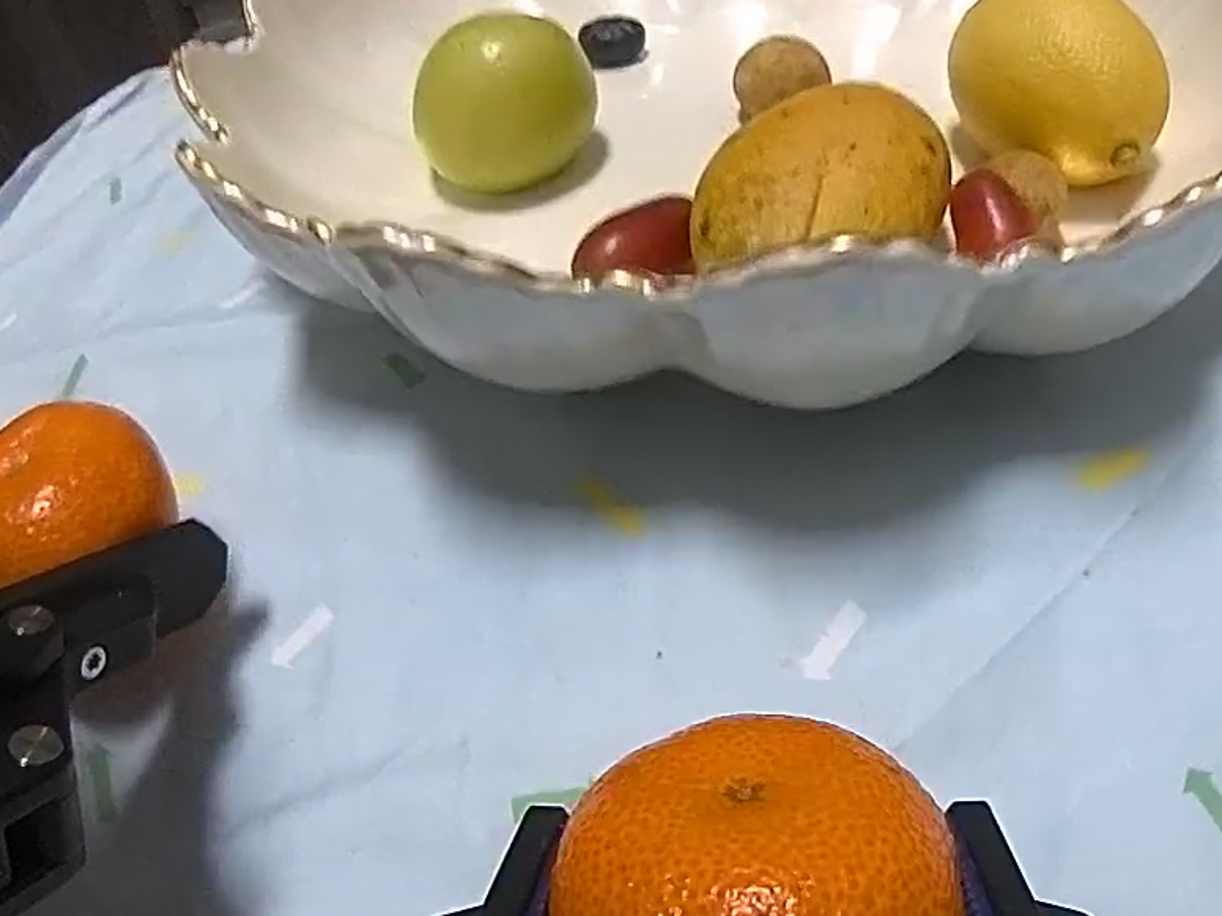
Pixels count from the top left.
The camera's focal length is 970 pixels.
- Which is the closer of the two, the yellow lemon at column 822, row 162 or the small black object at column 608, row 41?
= yellow lemon
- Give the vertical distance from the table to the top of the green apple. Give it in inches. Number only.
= 1.9
